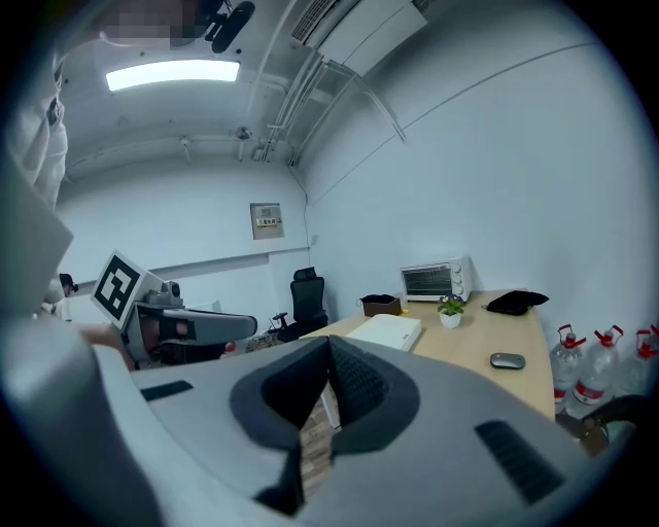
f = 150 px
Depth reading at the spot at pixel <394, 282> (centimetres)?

139

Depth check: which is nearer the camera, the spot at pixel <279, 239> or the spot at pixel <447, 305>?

spot at pixel <447, 305>

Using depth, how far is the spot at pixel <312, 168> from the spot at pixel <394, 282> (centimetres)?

211

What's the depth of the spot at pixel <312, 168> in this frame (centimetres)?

228

